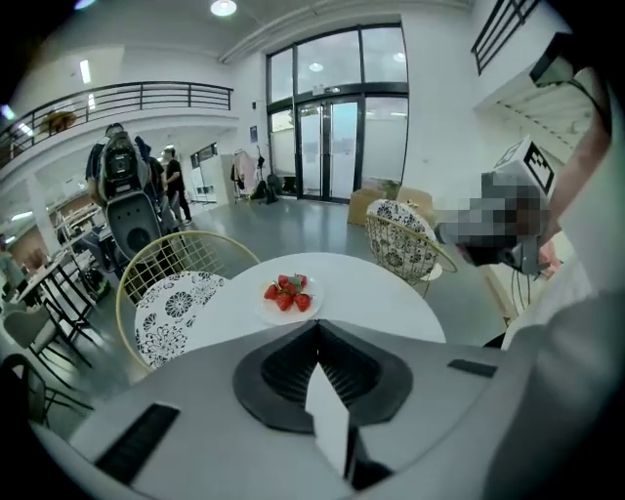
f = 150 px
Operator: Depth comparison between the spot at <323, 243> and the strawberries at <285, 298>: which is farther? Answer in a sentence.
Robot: Comparing the strawberries at <285, 298> and the spot at <323, 243>, the more distant object is the spot at <323, 243>.
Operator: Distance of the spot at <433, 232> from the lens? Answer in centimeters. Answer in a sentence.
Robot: Seen from the camera, the spot at <433, 232> lies at a depth of 42.9 cm.
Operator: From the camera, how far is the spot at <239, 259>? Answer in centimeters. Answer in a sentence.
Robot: The distance between the lens and the spot at <239, 259> is 172.1 cm.
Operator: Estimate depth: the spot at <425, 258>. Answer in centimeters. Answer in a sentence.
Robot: Measured from the camera, the spot at <425, 258> is 48.9 cm away.
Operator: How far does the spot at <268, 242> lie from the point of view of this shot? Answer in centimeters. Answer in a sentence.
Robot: The estimated depth of the spot at <268, 242> from the camera is 206.5 cm.
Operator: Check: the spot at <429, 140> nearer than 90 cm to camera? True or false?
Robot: False.
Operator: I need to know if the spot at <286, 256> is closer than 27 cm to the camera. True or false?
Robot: False.
